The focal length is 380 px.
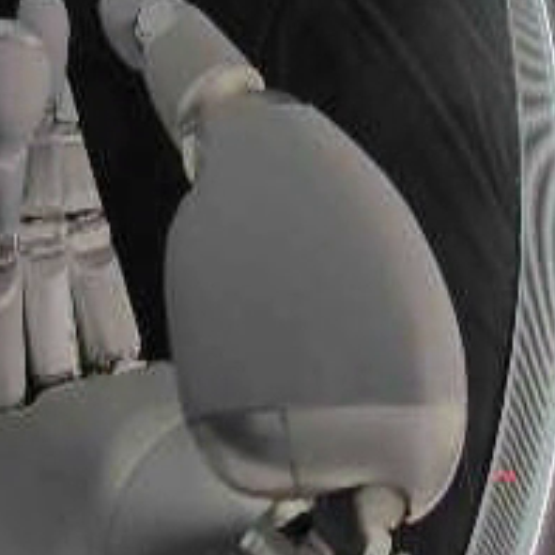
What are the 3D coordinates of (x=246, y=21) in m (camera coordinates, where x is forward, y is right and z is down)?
(0.744, -0.047, -0.435)

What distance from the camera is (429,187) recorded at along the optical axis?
1199 millimetres

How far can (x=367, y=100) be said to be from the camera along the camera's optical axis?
3.282 ft

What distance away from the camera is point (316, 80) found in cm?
88.2

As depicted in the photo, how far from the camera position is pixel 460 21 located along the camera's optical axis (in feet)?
4.620

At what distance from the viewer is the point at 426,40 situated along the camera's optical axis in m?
1.211

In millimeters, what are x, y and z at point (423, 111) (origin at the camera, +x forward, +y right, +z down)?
(1184, 494, -393)

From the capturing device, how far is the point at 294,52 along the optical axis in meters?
0.834

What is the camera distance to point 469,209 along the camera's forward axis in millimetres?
1388

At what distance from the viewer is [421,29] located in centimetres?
119.1

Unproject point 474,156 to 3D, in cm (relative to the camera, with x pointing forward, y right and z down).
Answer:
(142.9, 79.2, -32.4)

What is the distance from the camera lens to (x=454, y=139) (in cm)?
131.9
